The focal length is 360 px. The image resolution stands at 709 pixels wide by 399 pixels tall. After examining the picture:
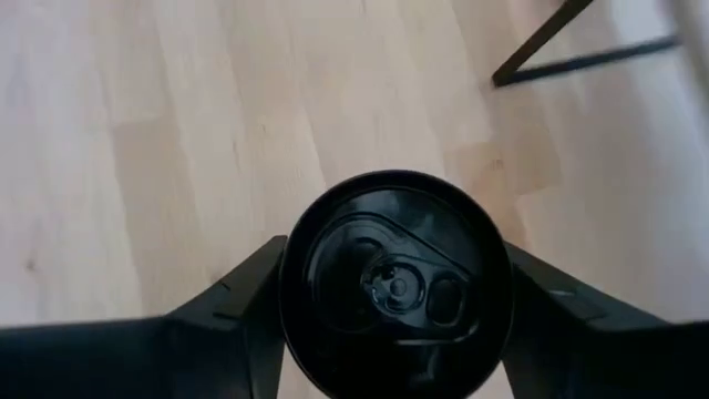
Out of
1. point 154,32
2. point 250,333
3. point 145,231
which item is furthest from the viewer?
point 154,32

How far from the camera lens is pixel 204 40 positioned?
0.903ft

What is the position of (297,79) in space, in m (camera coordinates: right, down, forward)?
(-0.044, -0.094, 0.279)

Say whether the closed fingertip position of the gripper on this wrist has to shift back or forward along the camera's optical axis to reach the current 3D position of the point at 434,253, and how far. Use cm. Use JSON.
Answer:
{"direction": "back", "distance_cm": 2.2}

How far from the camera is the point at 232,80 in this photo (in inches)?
10.76

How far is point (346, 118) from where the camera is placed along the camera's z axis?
0.279 m

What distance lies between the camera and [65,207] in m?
0.248

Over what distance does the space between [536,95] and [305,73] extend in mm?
193

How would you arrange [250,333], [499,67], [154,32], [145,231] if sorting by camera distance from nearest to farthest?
[250,333], [145,231], [154,32], [499,67]

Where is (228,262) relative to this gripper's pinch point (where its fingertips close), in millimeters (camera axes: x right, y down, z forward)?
(-100, 25, 146)

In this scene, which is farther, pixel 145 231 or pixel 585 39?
pixel 585 39

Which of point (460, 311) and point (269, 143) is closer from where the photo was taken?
point (460, 311)

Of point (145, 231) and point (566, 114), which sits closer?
point (145, 231)

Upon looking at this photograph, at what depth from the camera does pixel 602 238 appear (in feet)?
0.949

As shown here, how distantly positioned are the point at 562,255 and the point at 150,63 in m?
0.351

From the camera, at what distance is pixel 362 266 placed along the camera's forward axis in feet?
0.284

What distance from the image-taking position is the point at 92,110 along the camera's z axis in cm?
25.9

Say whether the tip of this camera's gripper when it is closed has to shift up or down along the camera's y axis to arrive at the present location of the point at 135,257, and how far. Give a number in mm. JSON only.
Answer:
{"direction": "down", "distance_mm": 21}

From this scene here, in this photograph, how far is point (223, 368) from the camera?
5.8cm

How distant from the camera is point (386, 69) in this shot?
0.946 feet

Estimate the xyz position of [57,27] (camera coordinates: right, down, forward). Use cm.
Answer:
(-22.0, -12.8, 26.5)

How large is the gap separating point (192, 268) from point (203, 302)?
0.672 ft

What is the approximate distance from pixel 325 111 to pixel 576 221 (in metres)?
0.220

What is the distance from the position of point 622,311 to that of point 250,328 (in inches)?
2.70

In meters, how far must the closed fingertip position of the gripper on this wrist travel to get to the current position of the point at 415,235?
0.024

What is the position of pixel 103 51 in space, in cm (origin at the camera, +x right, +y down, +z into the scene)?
(-18.7, -11.1, 26.6)

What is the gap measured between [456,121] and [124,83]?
0.255m
